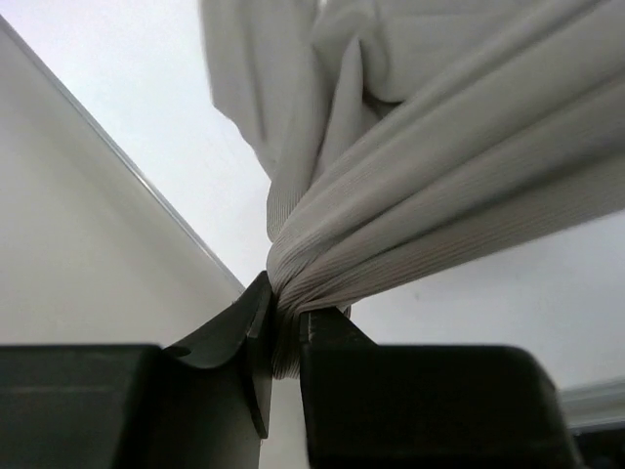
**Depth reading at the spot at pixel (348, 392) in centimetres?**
3.2 centimetres

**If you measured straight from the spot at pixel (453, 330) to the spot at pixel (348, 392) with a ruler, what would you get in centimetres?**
32.9 centimetres

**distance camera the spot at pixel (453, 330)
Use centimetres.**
33.0 centimetres

